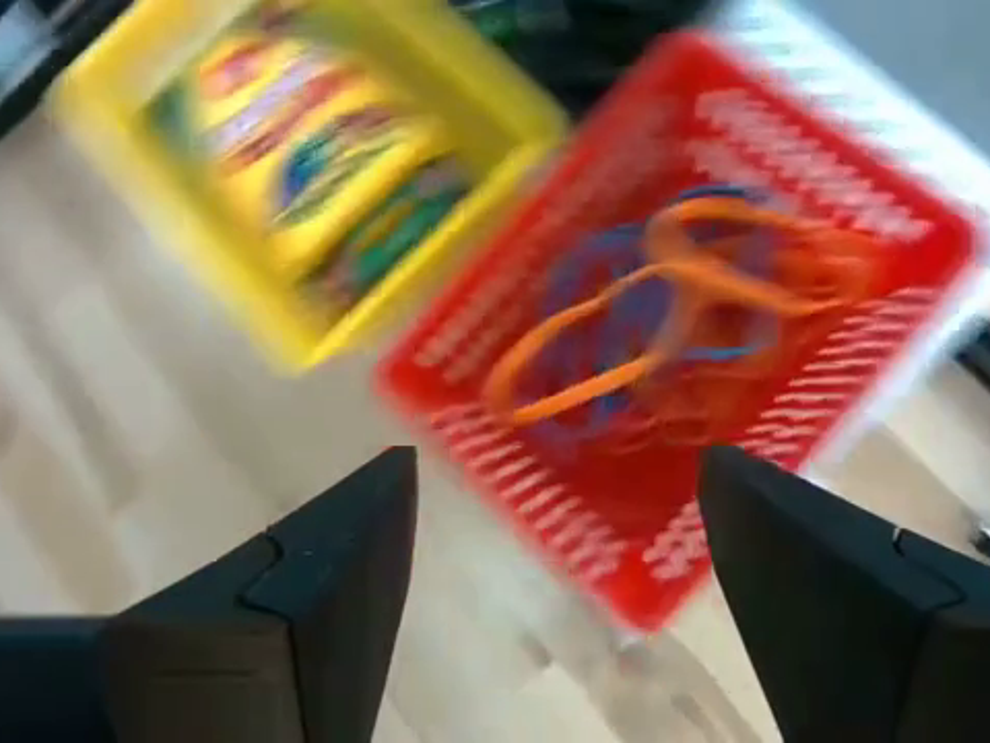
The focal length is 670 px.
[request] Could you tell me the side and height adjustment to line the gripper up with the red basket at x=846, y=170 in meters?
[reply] right 0.092 metres and up 0.041 metres
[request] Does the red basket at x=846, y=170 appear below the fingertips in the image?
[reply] no
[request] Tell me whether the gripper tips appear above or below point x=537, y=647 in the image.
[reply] above
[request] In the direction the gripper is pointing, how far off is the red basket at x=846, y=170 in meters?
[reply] 0.117 metres
